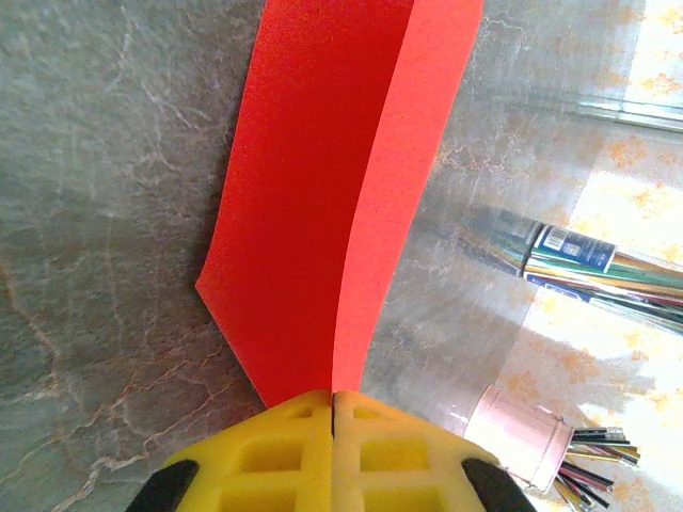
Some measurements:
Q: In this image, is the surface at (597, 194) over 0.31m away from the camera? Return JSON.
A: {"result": true}
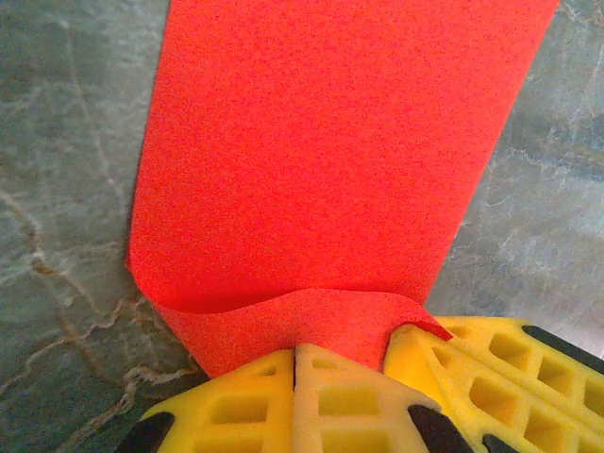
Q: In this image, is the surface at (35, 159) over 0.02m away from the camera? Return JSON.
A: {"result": true}
